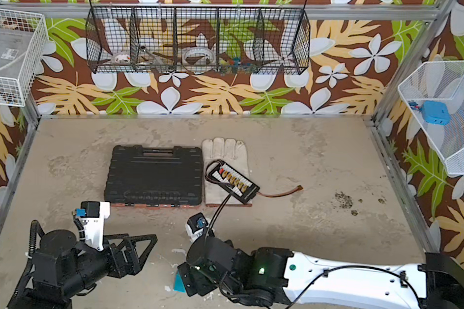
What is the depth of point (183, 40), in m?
1.001
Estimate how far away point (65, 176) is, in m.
1.079
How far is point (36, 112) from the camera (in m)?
1.241
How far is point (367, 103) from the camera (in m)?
1.237
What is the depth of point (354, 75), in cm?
113.6
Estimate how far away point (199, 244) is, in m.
0.610
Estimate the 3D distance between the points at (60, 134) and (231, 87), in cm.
58.3
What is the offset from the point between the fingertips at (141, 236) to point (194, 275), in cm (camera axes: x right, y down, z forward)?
10.7, 6.3, -5.5
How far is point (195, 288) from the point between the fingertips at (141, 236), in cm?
15.0
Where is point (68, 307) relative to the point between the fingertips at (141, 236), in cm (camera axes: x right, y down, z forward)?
-9.4, 7.3, -17.2
